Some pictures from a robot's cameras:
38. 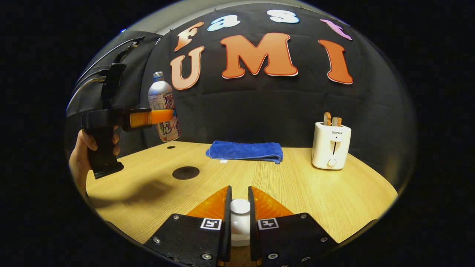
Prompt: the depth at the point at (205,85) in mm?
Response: Around 549 millimeters

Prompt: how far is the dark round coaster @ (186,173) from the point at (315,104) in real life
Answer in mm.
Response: Around 610 millimeters

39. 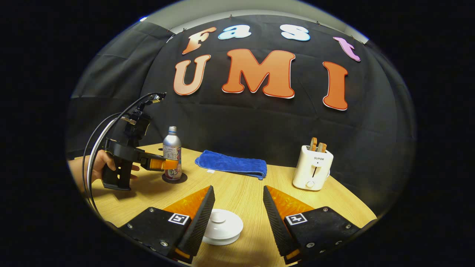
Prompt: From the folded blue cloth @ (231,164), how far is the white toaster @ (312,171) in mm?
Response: Around 356 millimeters

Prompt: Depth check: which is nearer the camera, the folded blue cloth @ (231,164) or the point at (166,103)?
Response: The folded blue cloth @ (231,164)

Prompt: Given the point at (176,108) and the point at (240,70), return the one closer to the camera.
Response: The point at (240,70)

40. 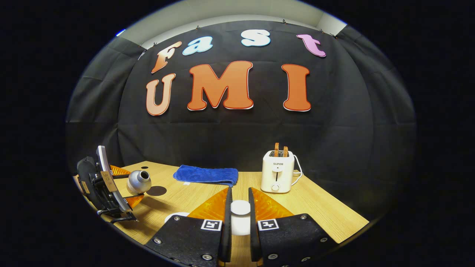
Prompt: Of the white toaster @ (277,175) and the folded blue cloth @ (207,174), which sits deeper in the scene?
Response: The folded blue cloth

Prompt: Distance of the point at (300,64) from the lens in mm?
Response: Around 467 millimeters

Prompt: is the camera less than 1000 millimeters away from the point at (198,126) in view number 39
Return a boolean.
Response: True

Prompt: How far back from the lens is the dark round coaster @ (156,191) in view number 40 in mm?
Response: Around 360 millimeters

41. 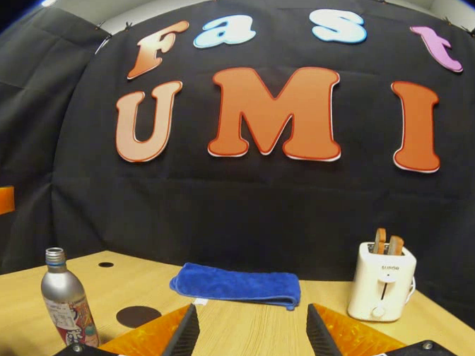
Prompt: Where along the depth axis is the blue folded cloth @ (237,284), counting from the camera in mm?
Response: Around 514 millimeters

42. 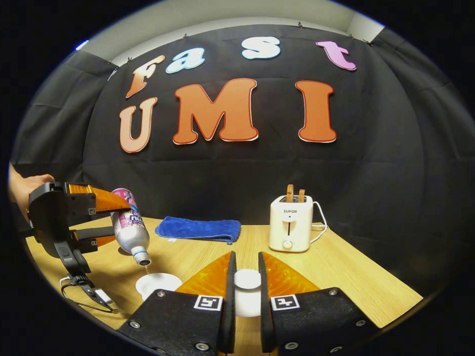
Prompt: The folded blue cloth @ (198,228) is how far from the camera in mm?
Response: Around 580 millimeters

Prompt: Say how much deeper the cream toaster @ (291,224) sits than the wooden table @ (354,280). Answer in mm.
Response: Around 191 millimeters

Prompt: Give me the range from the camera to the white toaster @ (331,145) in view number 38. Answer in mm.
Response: Around 282 millimeters

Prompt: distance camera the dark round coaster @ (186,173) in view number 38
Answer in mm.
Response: Around 351 millimeters

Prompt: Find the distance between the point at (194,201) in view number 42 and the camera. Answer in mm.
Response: Around 668 millimeters

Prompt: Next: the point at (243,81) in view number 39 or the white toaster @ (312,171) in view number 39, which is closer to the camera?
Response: The white toaster @ (312,171) in view number 39

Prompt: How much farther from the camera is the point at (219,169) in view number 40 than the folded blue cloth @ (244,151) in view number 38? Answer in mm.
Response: 120 millimeters

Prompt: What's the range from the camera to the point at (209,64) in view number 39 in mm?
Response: Around 544 millimeters

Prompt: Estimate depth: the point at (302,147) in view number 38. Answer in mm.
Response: Around 537 millimeters

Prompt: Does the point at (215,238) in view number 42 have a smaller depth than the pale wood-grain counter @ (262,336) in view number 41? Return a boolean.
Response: False

